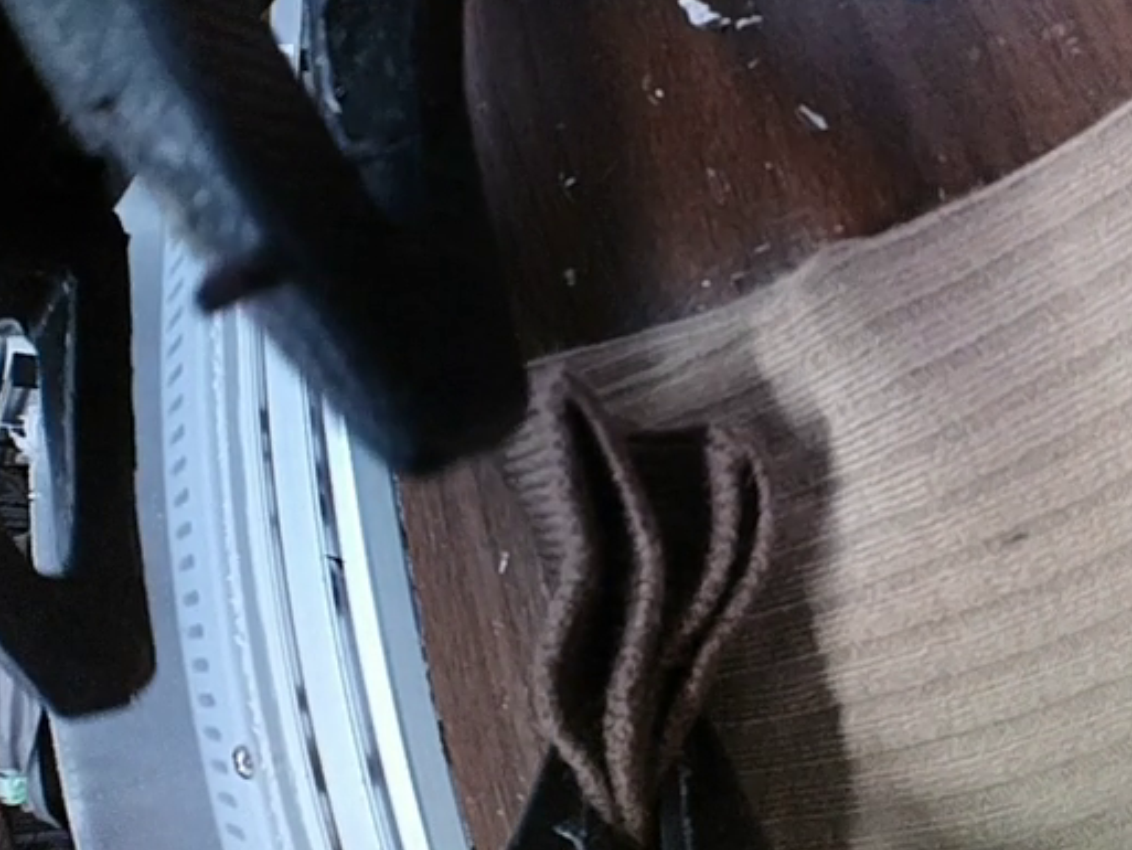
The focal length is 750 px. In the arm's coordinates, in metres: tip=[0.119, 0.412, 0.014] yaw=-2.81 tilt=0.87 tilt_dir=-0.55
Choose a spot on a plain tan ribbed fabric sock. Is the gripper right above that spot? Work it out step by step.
Plain tan ribbed fabric sock: at (1029, 405)
Spot straight below the gripper: (665, 713)
Error right in the picture ≈ 0.052 m
Error up in the picture ≈ 0.040 m
Picture right, in the arm's axes = (cos(yaw), sin(yaw)) = (cos(-2.81), sin(-2.81)) = (-0.946, -0.326)
Picture up, in the arm's axes = (-sin(yaw), cos(yaw)) = (0.326, -0.946)
Move = error right · picture right + error up · picture up = 0.052 · (-0.946, -0.326) + 0.040 · (0.326, -0.946) = (-0.036, -0.055) m
Goal = tip + move = (0.119, 0.412) + (-0.036, -0.055) = (0.083, 0.357) m
Distance to move = √((-0.036)² + (-0.055)²) = 0.066 m
Lined up (within 0.02 m)? 0.066 ≥ 0.02, so no
